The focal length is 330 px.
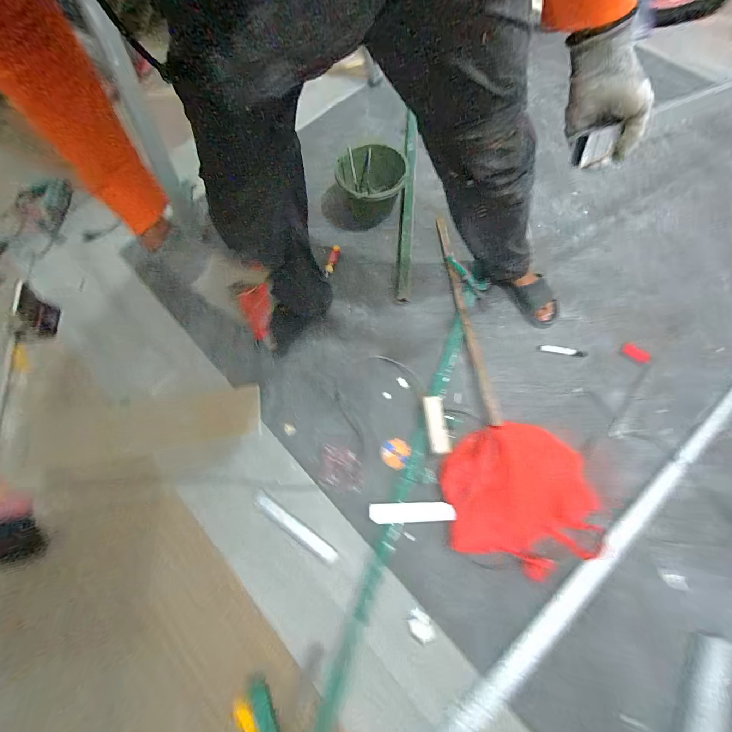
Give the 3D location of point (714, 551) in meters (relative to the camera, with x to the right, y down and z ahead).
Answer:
(0.980, 0.522, 0.920)

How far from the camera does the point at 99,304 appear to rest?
1.23 m

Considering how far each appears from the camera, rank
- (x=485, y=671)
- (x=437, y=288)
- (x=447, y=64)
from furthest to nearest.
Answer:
(x=437, y=288)
(x=485, y=671)
(x=447, y=64)

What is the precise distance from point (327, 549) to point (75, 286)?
126.5 centimetres

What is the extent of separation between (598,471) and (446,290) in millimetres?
717

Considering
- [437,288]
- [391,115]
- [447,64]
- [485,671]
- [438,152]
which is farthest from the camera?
[391,115]

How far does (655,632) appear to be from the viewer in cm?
83.5

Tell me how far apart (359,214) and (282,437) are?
34.44 inches

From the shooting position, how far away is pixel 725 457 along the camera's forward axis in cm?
95.3

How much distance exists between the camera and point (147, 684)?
774 millimetres

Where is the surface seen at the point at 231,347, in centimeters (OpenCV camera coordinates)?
(-45.7, -6.4, 111.4)

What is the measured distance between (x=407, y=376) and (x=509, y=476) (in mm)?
408

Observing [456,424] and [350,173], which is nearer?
[456,424]

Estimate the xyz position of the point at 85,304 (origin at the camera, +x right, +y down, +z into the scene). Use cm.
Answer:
(-102.3, -22.5, 119.2)

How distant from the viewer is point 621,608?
881 mm

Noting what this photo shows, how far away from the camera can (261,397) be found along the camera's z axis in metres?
1.05

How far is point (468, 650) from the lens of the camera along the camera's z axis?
81.4cm

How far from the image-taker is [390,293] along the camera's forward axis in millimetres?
1170

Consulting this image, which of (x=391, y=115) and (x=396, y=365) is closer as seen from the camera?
(x=396, y=365)

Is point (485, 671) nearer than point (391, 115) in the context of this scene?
Yes

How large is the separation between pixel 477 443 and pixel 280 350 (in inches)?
26.64

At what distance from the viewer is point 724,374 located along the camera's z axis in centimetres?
104.7

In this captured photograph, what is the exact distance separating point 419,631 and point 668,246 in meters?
1.56
